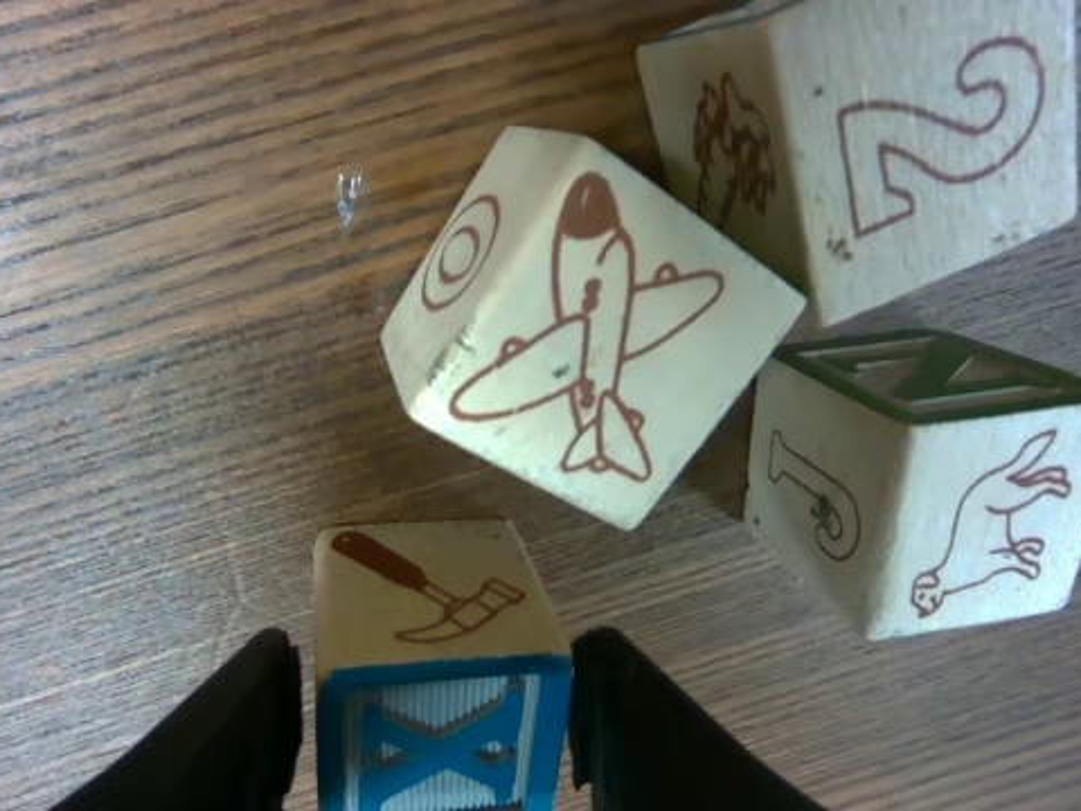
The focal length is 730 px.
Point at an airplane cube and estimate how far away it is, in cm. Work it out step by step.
Location: (586, 327)
Endpoints: (480, 456), (669, 199)
Span in pixels = √((669 − 480)² + (456 − 199)²) = 319 px
Physical span ≈ 2.9 cm
Depth = focal length × physical span / span in pixels = 730 × 2.9 / 319 = 6.6 cm
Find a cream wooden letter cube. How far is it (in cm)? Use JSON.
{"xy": [931, 451], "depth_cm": 8.1}
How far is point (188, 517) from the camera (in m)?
0.10
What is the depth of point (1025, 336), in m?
0.11
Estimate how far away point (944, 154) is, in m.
0.07
